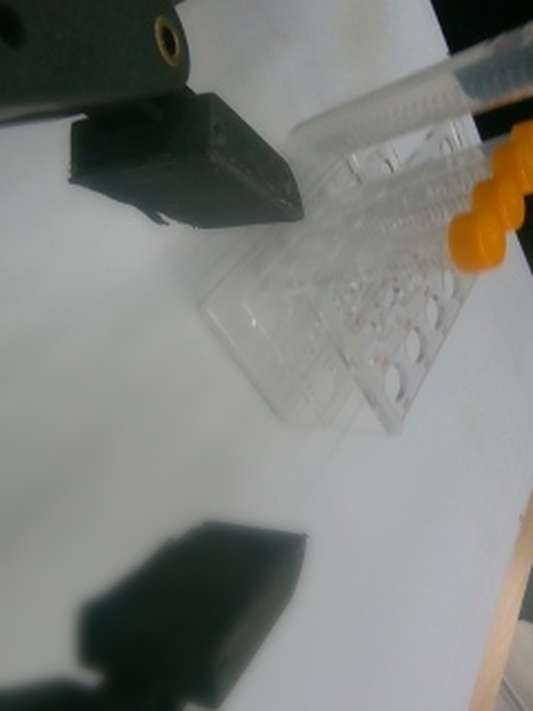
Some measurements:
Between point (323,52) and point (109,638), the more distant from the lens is point (323,52).
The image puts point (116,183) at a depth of 7.7cm.
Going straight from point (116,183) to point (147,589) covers 6.9cm.
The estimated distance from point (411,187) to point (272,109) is 10.1cm.
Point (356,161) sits 29.8cm from the camera.
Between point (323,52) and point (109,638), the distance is 31.9cm.
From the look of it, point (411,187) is 20.8cm from the camera.
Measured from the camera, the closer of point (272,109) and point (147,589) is point (147,589).
